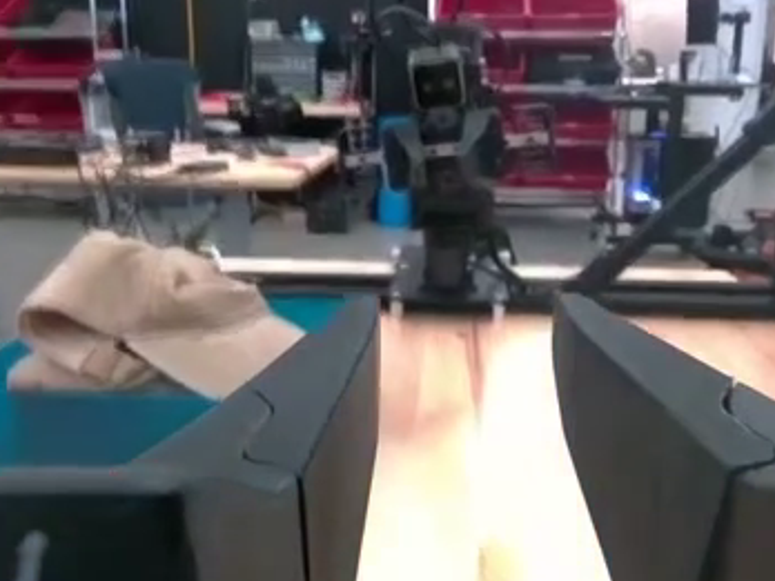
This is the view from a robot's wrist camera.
| true width of the beige hat near (139,312) | 8.4 cm |
| the beige hat near (139,312) len | 17.2 cm |
| the brim near (208,359) camera range | 47.4 cm |
